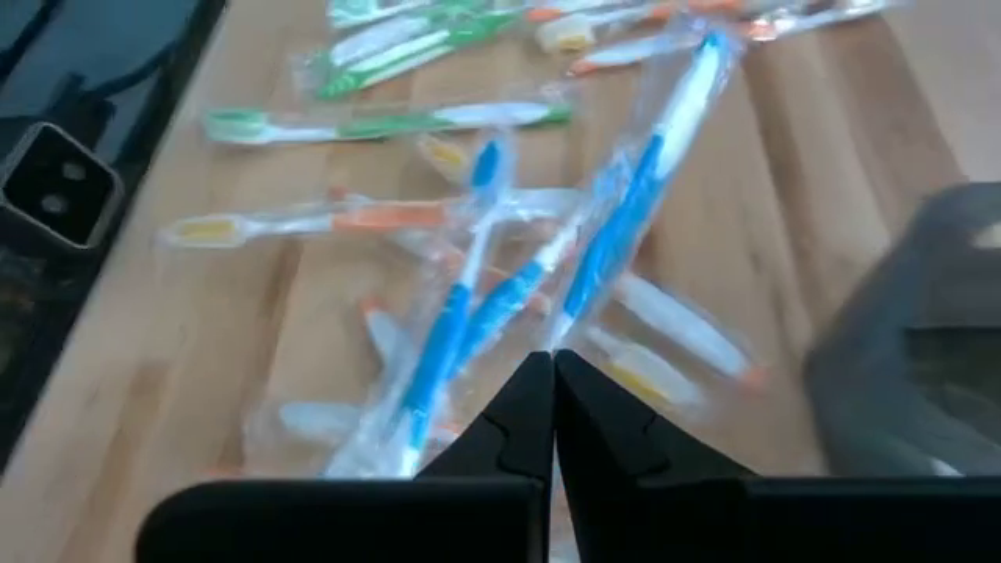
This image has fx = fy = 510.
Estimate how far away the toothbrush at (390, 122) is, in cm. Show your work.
Physical span ≈ 18.9 cm
Edge pixels: (204, 127), (568, 119)
Span in pixels = √((568 - 204)² + (127 - 119)²) = 364 px
Distance = focal length · physical span / span in pixels = 510 · 18.9 / 364 = 26.5 cm
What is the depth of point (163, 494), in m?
0.184
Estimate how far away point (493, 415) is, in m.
0.073
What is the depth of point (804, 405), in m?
0.186
